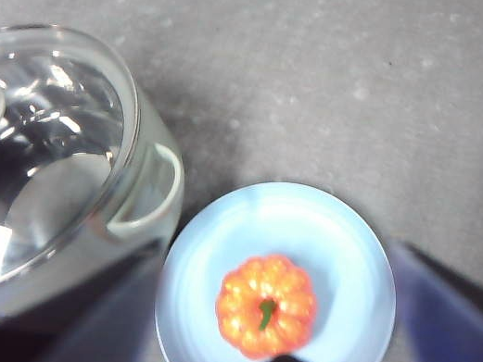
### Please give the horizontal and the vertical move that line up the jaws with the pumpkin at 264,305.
left: 10 mm; down: 137 mm

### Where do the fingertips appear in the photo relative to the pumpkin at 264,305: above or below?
above

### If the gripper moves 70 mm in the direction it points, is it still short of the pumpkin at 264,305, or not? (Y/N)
Y

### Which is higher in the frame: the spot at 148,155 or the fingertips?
the spot at 148,155

